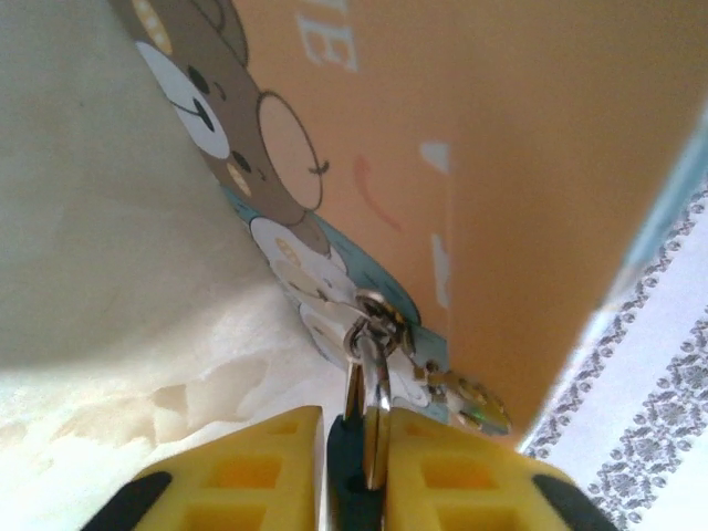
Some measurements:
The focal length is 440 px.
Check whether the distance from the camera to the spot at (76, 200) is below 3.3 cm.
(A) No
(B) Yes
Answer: (A)
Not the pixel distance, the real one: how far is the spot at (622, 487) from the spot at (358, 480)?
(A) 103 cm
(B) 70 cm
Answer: (B)
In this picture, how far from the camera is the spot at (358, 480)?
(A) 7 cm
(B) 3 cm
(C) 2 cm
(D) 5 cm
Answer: (A)
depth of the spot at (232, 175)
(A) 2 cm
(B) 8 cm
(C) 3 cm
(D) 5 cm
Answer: (B)
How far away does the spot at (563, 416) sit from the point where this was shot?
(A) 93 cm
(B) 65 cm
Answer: (B)
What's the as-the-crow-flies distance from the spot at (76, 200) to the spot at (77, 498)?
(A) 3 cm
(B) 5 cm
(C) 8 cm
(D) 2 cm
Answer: (C)
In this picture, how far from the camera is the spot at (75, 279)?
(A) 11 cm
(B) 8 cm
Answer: (B)
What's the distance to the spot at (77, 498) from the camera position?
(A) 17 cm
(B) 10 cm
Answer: (B)
